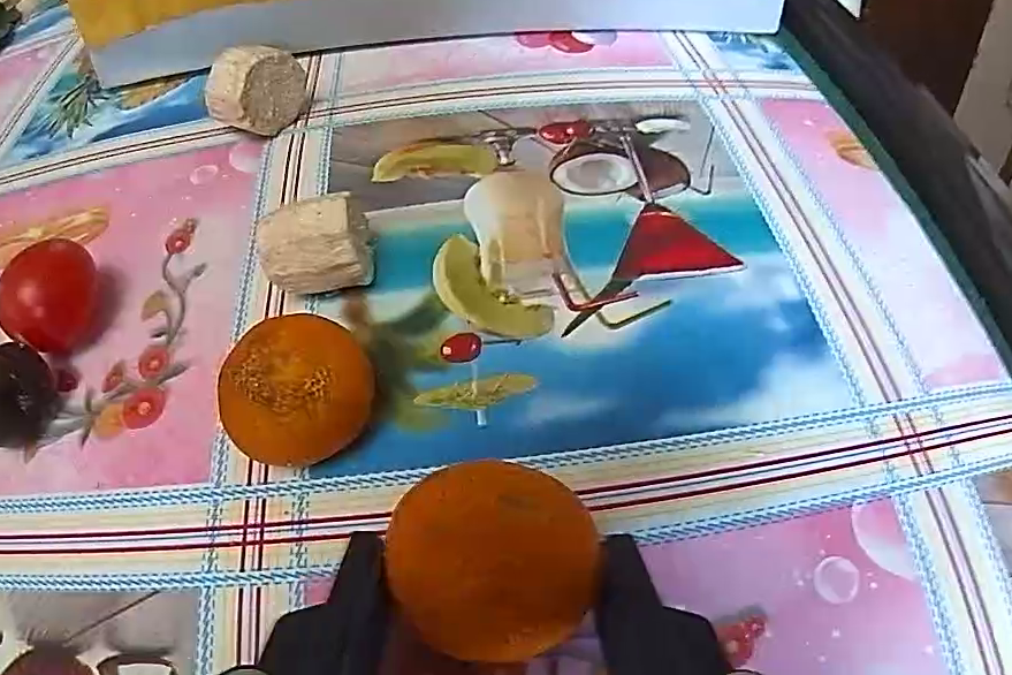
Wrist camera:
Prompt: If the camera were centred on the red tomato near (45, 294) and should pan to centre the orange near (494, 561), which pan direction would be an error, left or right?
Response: Left

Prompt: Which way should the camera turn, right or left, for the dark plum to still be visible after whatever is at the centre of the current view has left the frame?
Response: Left

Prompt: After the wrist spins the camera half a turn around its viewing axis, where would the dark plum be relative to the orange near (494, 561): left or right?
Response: Right

